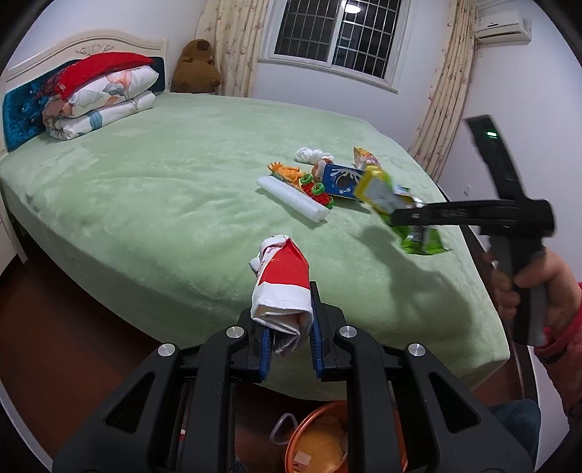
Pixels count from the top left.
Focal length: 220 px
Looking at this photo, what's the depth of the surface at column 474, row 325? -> ~21.6 centimeters
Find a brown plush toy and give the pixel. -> column 197, row 66
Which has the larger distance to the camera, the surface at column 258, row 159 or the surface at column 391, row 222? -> the surface at column 258, row 159
